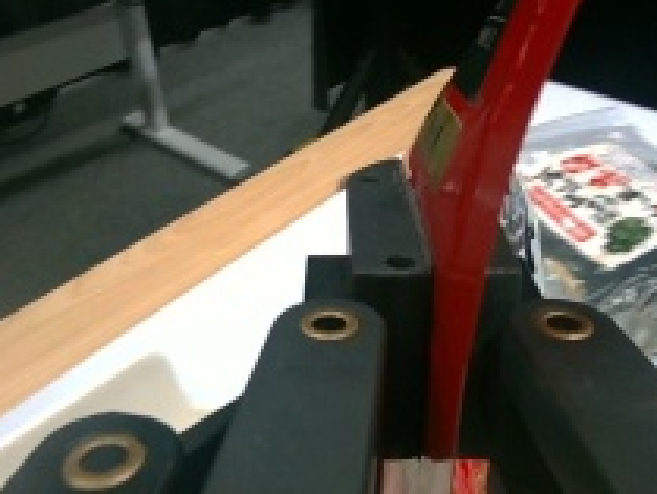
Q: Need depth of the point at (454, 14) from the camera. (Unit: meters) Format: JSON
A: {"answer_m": 1.405}
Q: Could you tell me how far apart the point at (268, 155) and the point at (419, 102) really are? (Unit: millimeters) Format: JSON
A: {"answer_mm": 1200}
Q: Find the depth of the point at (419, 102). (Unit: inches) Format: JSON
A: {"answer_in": 26.4}
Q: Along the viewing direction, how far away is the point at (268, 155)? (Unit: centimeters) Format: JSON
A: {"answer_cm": 184.2}
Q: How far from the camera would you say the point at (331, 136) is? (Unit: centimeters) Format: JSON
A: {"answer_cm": 62.4}
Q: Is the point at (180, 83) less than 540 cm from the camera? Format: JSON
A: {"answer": true}
